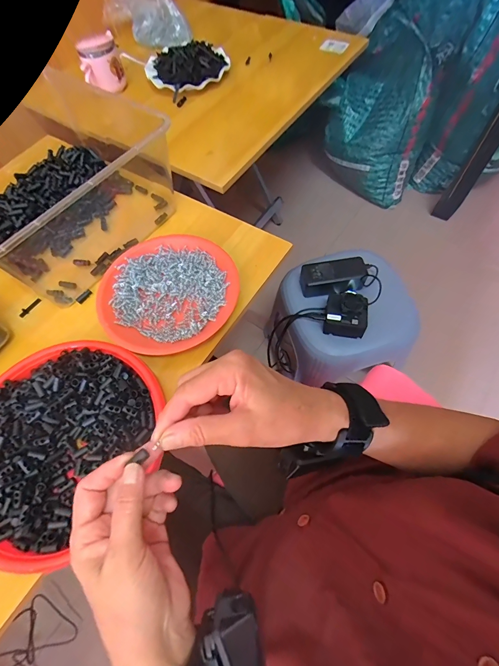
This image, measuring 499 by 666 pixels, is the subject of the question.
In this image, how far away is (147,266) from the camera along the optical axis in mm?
480

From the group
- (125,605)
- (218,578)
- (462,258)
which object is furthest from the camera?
(462,258)

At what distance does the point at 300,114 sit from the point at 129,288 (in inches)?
37.93

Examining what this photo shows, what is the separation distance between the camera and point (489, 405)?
66.89 inches

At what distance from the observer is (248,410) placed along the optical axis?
0.754 feet

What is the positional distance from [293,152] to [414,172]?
18.41 inches

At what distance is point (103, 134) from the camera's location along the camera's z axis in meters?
0.635

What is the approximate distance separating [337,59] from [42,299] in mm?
850

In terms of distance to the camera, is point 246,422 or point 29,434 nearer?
point 246,422

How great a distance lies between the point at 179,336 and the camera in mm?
425

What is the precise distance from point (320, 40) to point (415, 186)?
676mm

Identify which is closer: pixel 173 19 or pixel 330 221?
pixel 173 19

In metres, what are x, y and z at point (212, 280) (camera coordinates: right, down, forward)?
(-0.053, -0.075, 0.458)

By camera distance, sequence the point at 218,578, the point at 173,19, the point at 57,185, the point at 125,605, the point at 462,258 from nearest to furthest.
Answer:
the point at 125,605 < the point at 218,578 < the point at 57,185 < the point at 173,19 < the point at 462,258

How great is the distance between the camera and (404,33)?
35.54 inches

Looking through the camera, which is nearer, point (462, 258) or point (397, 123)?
point (397, 123)

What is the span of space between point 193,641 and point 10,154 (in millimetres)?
949

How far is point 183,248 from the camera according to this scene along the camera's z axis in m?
0.488

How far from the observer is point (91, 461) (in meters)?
0.354

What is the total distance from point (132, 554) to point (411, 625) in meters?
0.192

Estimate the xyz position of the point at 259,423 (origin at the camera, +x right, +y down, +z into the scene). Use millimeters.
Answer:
(7, 62, 221)

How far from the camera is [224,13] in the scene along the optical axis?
3.153ft

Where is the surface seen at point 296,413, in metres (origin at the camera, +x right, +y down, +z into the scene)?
(0.034, 0.058, 0.229)
